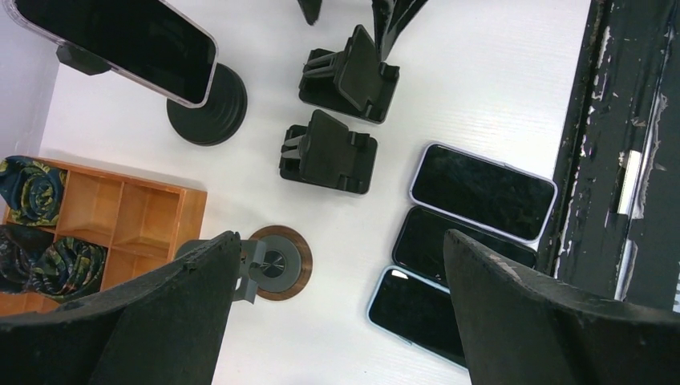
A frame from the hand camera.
To turn away from the small black stand at (206, 124), should the wrist camera pan left or right? -> right
With columns numbered from the left edge, is the column shift that would bring the small black stand at (206, 124) to the centre negative or positive? -> positive
